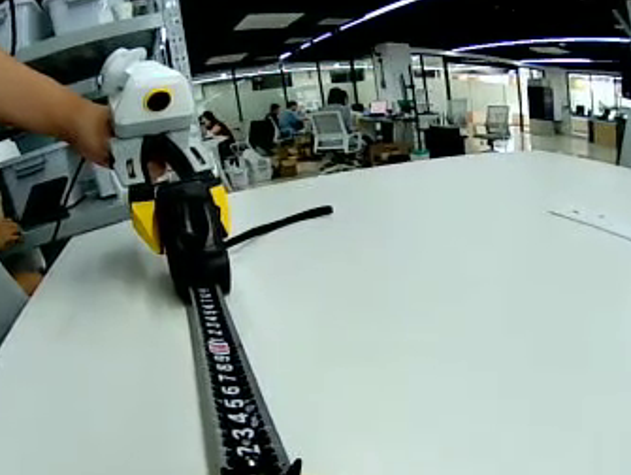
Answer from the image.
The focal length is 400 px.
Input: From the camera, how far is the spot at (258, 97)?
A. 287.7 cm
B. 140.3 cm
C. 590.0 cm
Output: C
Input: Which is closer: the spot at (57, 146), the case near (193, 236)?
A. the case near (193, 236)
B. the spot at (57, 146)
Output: A
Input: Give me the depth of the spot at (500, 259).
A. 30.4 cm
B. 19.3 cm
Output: A
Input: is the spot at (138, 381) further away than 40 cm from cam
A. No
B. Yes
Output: A
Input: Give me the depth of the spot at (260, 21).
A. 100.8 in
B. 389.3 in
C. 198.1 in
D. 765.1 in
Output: C
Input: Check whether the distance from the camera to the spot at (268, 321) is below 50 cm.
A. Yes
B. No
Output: A
